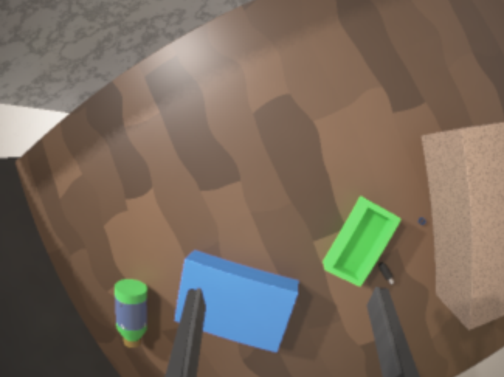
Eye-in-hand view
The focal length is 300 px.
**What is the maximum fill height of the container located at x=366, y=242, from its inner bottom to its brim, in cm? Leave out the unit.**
2.5

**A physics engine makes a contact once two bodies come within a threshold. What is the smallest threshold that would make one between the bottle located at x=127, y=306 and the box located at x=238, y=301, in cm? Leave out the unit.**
5.5

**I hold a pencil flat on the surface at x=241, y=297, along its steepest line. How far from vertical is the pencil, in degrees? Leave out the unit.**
90

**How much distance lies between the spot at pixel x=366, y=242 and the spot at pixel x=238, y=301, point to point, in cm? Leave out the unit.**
18.6

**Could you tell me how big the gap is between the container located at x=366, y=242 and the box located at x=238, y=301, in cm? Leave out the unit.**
4.4

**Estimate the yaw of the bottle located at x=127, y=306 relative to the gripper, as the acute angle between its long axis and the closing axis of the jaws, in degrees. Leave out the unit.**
81

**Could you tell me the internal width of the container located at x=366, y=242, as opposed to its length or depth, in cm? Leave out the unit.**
4.0

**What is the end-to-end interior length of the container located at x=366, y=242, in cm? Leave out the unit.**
8.8

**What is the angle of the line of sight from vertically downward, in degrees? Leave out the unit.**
11

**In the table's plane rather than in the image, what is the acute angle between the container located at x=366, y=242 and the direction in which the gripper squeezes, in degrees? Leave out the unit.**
63

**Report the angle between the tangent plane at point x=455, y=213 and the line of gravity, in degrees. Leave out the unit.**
0

